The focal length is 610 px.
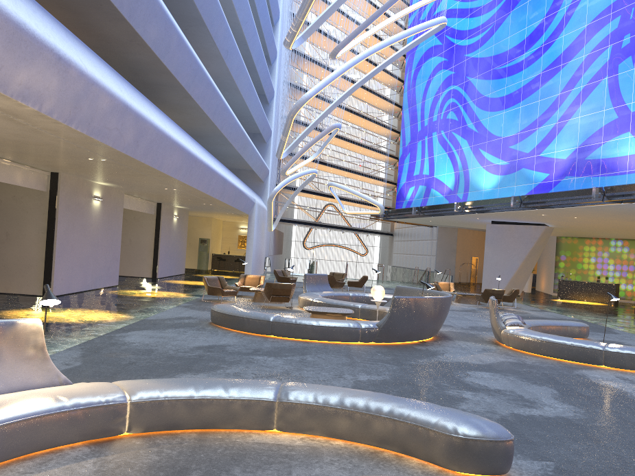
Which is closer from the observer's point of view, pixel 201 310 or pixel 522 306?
pixel 201 310

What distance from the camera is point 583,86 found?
2529 centimetres

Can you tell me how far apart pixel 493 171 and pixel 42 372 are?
2854 centimetres

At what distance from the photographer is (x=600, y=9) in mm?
24684

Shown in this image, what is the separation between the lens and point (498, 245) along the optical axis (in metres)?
34.0

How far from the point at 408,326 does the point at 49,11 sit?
10.5 m

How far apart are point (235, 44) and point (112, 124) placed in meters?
13.1

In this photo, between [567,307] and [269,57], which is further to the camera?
[269,57]

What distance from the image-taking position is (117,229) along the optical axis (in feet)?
71.3

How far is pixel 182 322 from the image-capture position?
522 inches

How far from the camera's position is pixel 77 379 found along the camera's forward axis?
293 inches

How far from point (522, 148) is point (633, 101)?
671cm

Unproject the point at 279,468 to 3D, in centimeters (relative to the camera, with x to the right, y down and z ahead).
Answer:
(-31, 187, 489)

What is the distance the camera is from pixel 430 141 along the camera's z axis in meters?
38.3

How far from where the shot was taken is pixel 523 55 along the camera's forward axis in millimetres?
29485

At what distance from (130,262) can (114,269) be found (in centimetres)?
609

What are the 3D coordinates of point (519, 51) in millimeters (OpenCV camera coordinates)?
(9866, -9138, 29862)

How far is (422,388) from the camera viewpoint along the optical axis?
823 centimetres

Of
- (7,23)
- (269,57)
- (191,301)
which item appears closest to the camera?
(7,23)

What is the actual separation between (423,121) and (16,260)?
28449 millimetres

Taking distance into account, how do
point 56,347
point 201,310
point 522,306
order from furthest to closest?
point 522,306 → point 201,310 → point 56,347

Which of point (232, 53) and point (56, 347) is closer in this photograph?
point (56, 347)

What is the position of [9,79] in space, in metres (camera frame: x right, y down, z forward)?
(-3.80, -1.95, 7.59)
